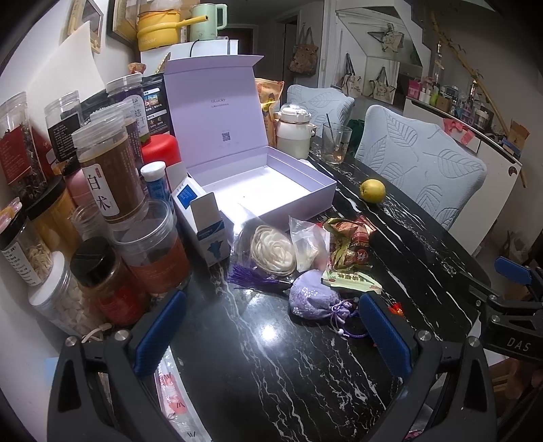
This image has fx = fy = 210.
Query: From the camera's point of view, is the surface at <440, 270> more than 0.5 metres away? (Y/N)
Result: N
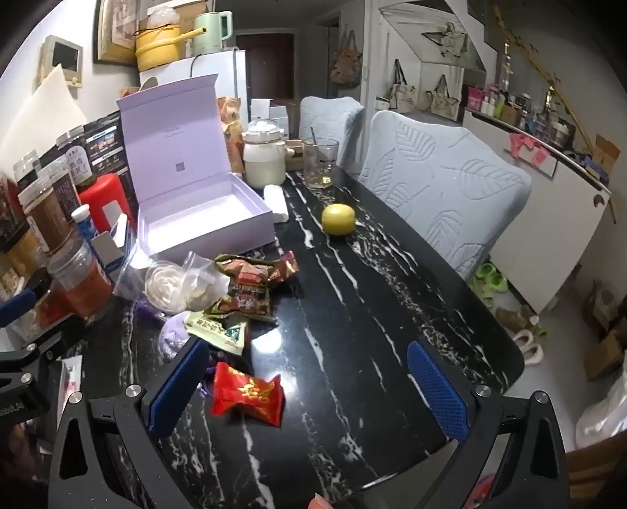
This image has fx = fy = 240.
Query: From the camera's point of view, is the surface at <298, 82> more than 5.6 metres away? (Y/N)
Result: N
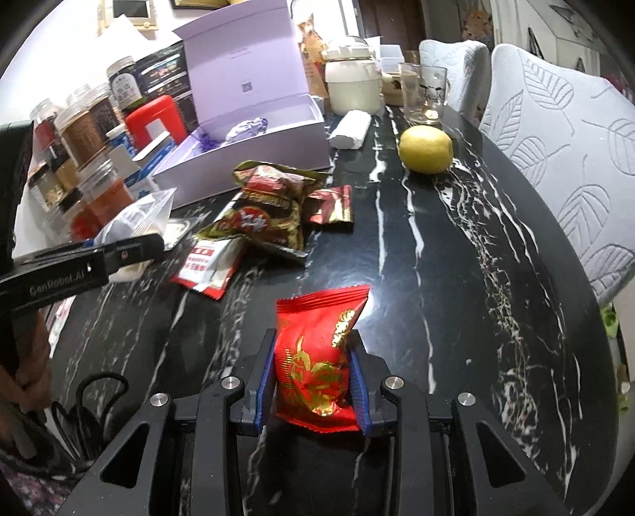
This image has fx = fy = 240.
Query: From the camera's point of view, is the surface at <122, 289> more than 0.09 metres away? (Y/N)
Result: Y
